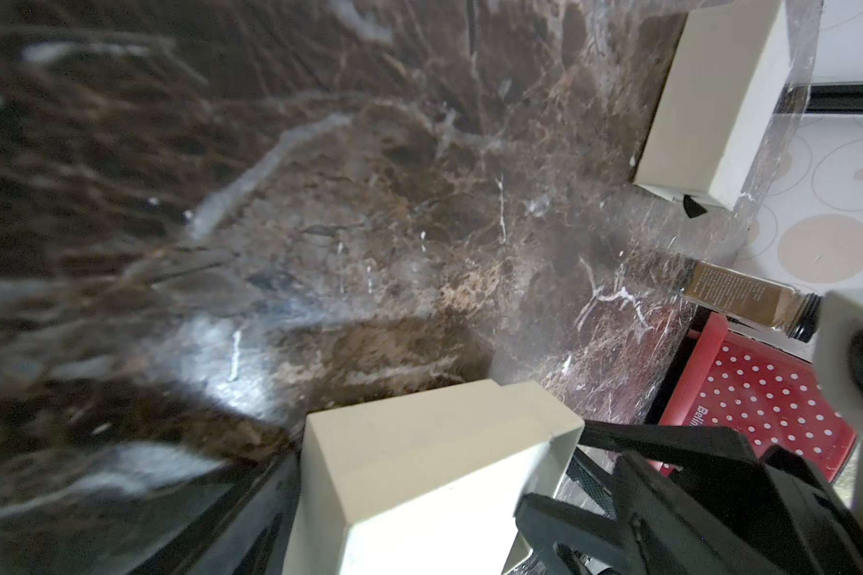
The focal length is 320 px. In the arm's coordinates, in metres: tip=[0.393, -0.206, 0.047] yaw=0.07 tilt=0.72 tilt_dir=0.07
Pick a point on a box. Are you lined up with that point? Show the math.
Box: pixel (420, 473)
Spot straight below the gripper: (452, 469)
Offset right in the image ≈ -0.011 m
Offset up in the image ≈ 0.007 m
Image right, in the arm's axes = (cos(yaw), sin(yaw)) = (cos(0.07), sin(0.07)) = (0.998, 0.070)
Image up, in the arm's axes = (-sin(yaw), cos(yaw)) = (-0.070, 0.998)
Move = offset right × image right + offset up × image up = -0.011 × (0.998, 0.070) + 0.007 × (-0.070, 0.998) = (-0.011, 0.006) m
Goal = tip + move = (0.393, -0.206) + (-0.011, 0.006) = (0.382, -0.200) m
Length of the move = √((-0.011)² + 0.006²) = 0.013 m
Lined up (within 0.02 m)? 0.013 < 0.02, so yes
